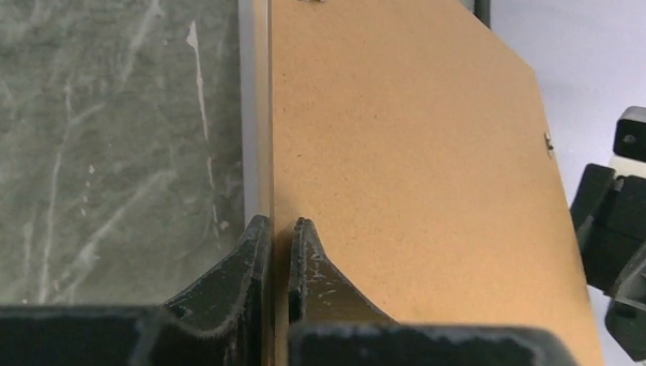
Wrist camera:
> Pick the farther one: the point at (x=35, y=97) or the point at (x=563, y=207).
The point at (x=563, y=207), by depth.
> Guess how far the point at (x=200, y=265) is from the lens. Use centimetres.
The camera is 39.6 cm from the point at (x=200, y=265).
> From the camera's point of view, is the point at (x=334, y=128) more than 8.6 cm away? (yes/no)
yes
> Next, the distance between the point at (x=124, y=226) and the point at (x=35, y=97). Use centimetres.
Roughly 10.9 cm.
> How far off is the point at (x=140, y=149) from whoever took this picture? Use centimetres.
It's about 34.8 cm away.
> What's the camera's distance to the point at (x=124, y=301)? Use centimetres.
Maybe 34.6 cm.
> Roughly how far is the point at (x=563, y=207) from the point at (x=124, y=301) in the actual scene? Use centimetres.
35.0 cm or so.
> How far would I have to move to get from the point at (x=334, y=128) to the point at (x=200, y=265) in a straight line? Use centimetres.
25.4 cm or so.
